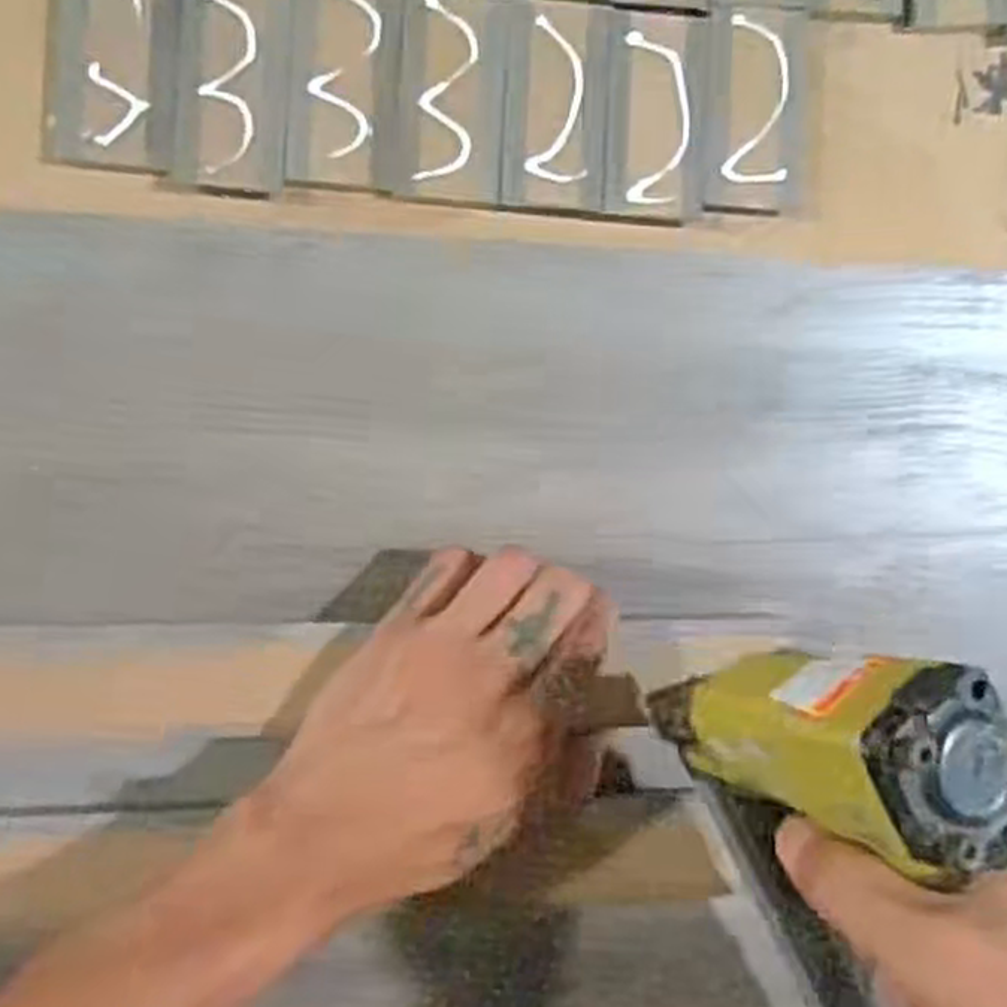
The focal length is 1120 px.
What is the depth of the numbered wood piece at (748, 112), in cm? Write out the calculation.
Opposite edges: (760, 10), (751, 216)
Physical size ≈ 8.2 cm
Size in the image = √((760 - 751)² + (216 - 10)²) = 206 px
Depth = focal length × physical size / size in the image = 1120 × 8.2 / 206 = 44.6 cm
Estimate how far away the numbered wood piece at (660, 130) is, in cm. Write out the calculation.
Opposite edges: (657, 12), (649, 222)
Physical size ≈ 8.2 cm
Size in the image = √((657 - 649)² + (222 - 12)²) = 210 px
Depth = focal length × physical size / size in the image = 1120 × 8.2 / 210 = 43.7 cm
